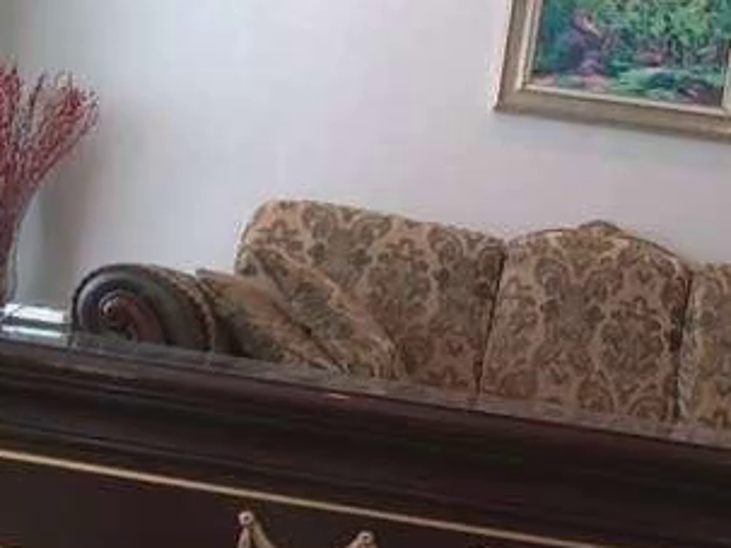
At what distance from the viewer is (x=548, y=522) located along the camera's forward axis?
80.8cm

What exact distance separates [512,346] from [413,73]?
0.99 m

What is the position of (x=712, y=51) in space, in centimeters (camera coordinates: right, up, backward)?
(106.7, 68.6, -286.7)

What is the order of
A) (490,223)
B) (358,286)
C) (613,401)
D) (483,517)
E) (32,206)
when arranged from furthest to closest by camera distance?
(32,206)
(490,223)
(358,286)
(613,401)
(483,517)

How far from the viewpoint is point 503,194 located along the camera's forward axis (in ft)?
9.74

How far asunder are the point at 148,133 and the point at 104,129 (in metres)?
0.15

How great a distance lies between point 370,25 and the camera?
3.12m

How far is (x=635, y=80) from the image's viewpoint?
2.91 meters

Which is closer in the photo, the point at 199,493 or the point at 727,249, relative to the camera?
the point at 199,493

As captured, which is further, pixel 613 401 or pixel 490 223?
pixel 490 223

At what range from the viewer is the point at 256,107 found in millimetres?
3172

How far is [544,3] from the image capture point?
9.837 feet

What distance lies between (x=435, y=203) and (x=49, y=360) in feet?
7.21

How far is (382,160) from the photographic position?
10.051ft

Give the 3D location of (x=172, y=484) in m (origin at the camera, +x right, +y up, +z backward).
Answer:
(-0.175, -0.194, -0.887)

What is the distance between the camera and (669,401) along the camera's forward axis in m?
2.45

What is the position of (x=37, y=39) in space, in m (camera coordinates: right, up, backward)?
(-1.044, 0.746, -3.358)

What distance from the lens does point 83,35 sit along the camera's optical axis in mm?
3326

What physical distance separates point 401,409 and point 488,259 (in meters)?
1.90

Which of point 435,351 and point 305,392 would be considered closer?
point 305,392

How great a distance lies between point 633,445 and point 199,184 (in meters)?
2.56

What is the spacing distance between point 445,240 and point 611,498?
1.94 meters

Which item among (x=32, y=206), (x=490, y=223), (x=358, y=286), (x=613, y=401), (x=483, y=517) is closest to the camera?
(x=483, y=517)
